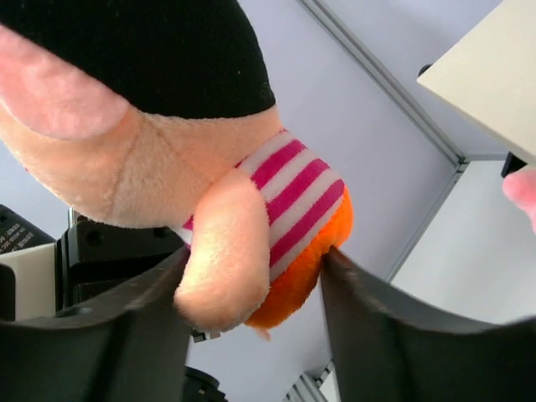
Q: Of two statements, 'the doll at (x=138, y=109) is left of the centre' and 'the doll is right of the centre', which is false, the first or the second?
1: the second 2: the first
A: 1
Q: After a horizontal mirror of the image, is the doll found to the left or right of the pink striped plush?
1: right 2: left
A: 1
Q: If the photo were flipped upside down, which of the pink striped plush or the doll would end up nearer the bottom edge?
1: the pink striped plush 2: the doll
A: 2
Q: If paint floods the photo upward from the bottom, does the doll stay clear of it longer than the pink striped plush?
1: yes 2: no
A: 1
